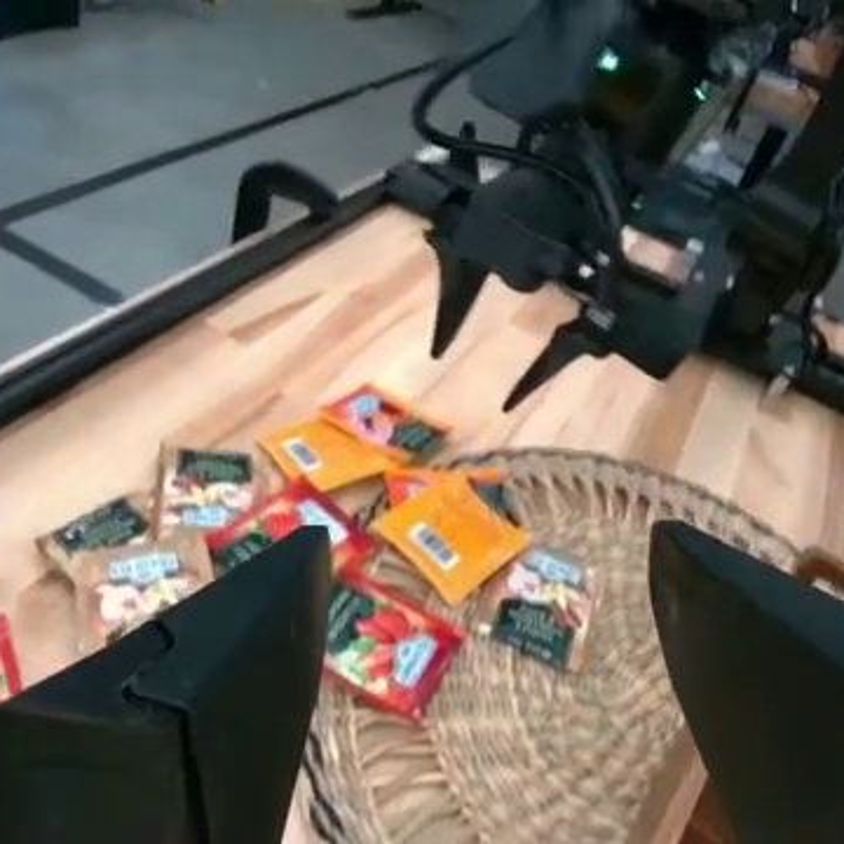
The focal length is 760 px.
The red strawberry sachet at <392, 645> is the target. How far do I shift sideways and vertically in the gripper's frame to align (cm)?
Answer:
left: 2.8 cm, down: 17.7 cm
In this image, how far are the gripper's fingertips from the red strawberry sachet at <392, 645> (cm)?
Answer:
28.8 cm
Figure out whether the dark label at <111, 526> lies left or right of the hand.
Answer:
left
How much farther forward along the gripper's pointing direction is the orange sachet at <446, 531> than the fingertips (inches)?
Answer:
11.7 in
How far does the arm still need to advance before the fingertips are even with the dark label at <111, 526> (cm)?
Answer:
26.4 cm
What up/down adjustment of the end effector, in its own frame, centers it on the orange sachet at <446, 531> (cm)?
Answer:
down: 15.1 cm
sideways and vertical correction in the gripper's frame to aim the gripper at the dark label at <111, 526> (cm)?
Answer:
left: 17.9 cm, down: 13.1 cm
